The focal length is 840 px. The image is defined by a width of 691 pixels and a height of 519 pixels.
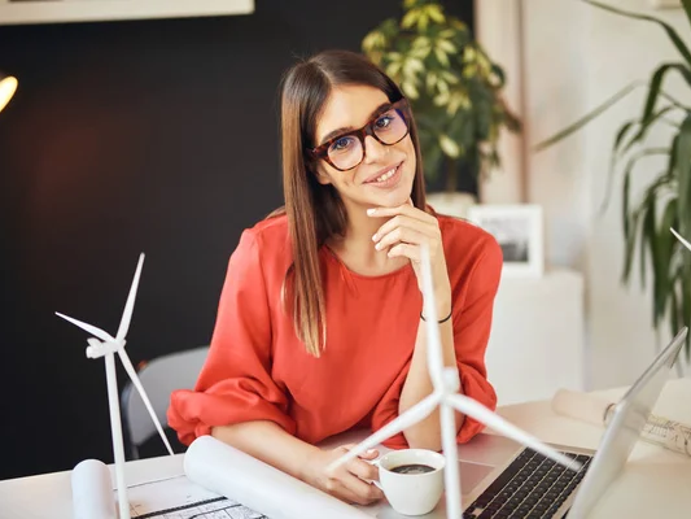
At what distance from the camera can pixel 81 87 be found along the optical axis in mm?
3004

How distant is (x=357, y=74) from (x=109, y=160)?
171 cm

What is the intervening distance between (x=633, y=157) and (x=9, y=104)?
7.27 feet

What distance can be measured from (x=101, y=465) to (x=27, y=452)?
1856 millimetres

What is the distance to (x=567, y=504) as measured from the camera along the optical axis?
48.7 inches

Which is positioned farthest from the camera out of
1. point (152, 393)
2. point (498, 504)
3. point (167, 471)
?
point (152, 393)

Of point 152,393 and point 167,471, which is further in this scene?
point 152,393

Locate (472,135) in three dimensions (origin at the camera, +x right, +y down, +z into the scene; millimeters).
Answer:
(458, -446, 3025)

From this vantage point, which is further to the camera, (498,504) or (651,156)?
(651,156)

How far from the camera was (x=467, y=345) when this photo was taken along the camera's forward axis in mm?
1709

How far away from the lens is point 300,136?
1.62m

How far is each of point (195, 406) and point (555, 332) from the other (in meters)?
1.86

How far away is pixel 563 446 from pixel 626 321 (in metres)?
1.98

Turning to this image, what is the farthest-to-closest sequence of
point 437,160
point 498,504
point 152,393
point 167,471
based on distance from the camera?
1. point 437,160
2. point 152,393
3. point 167,471
4. point 498,504

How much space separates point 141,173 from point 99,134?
204 mm

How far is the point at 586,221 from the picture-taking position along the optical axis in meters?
3.22

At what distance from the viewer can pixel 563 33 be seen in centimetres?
327

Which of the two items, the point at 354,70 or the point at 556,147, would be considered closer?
the point at 354,70

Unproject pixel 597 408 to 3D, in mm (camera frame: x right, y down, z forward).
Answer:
(479, 283, 1600)

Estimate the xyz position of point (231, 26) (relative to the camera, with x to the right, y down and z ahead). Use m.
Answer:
(-0.43, -0.87, 3.13)

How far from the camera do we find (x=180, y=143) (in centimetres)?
313

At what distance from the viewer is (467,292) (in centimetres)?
174

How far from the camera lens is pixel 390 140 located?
157 centimetres
